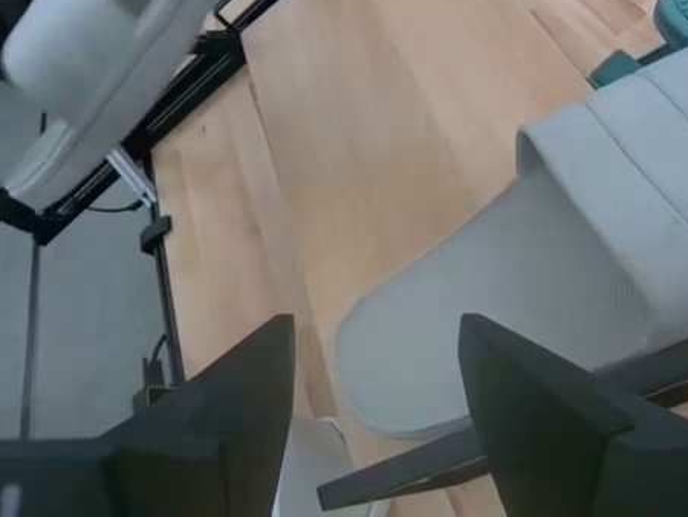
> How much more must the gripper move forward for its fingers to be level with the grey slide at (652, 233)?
In the pointing direction, the distance still to close between the jaws and the grey slide at (652, 233) is 5.4 centimeters.
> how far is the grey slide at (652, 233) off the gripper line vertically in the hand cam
Viewed through the wrist-mounted camera, the grey slide at (652, 233) is displaced vertically from the gripper's boresight by 0.3 centimeters up.
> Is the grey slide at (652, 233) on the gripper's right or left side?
To bring the tool in line with the grey slide at (652, 233), nudge it right.
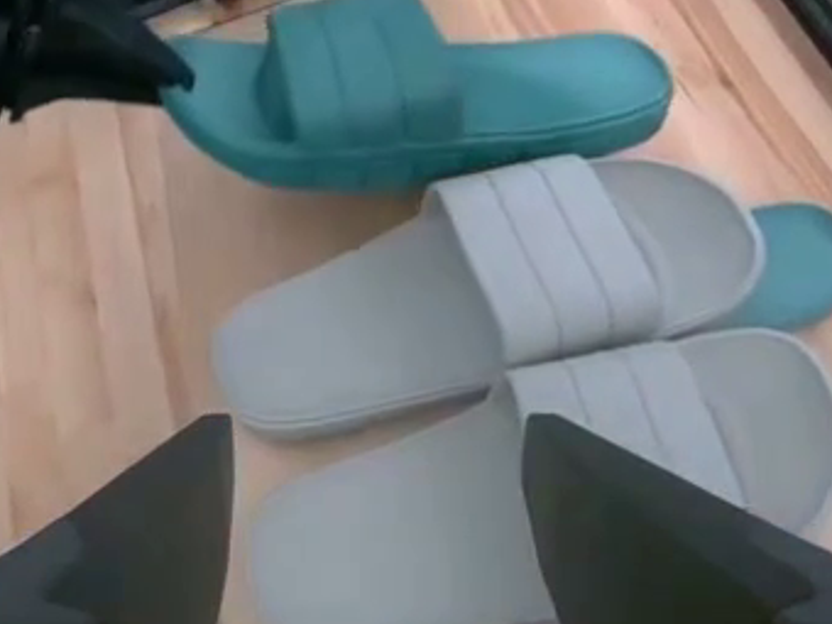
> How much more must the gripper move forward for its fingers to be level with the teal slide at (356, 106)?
In the pointing direction, the distance still to close between the jaws and the teal slide at (356, 106) is 27.5 centimeters.
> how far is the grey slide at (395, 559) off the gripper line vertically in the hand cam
Viewed through the wrist-mounted camera, the grey slide at (395, 559) is displaced vertically from the gripper's boresight by 16.4 centimeters down.
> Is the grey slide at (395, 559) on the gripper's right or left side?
To bring the tool in line with the grey slide at (395, 559), nudge it right.
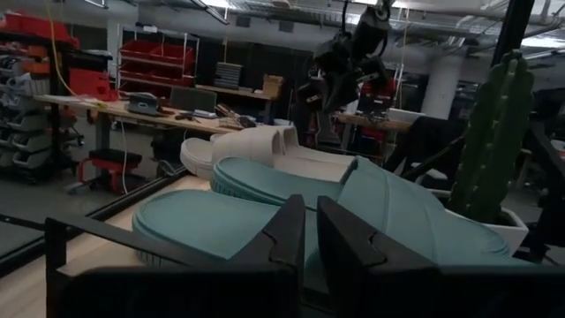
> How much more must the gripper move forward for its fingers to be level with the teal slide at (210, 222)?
In the pointing direction, the distance still to close between the jaws and the teal slide at (210, 222) is 5.9 centimeters.
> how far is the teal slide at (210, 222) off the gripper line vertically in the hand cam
Viewed through the wrist-mounted camera, the teal slide at (210, 222) is displaced vertically from the gripper's boresight by 4.2 centimeters down.
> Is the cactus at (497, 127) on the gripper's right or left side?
To bring the tool in line with the cactus at (497, 127), nudge it right.
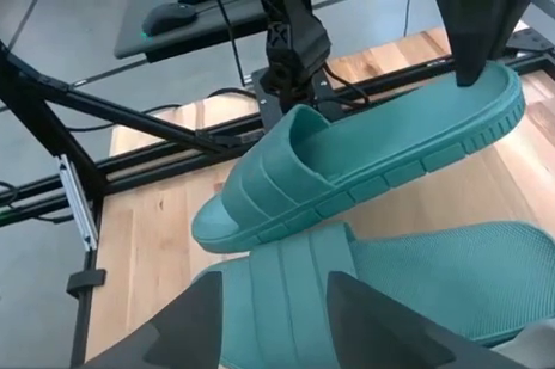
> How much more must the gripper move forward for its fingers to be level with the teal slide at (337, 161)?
In the pointing direction, the distance still to close between the jaws and the teal slide at (337, 161) is 21.8 centimeters.
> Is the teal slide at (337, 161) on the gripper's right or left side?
To bring the tool in line with the teal slide at (337, 161), nudge it right.
